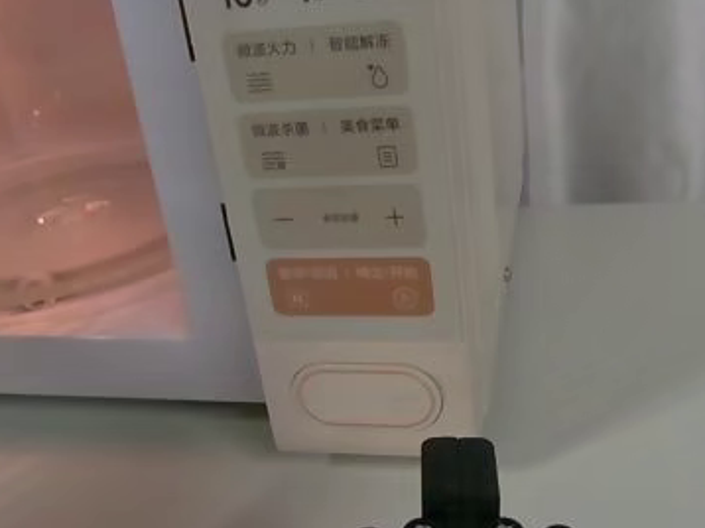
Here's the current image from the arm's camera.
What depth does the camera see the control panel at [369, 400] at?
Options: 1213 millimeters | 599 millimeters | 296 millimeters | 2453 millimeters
296 millimeters
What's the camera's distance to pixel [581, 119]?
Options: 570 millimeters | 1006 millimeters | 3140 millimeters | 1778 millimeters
570 millimeters
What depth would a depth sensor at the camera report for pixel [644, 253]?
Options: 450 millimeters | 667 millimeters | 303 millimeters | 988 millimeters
450 millimeters
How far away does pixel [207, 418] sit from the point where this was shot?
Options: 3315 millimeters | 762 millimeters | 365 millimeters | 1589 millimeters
365 millimeters
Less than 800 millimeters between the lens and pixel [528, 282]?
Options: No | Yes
Yes
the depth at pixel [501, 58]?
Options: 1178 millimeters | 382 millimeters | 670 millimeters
382 millimeters
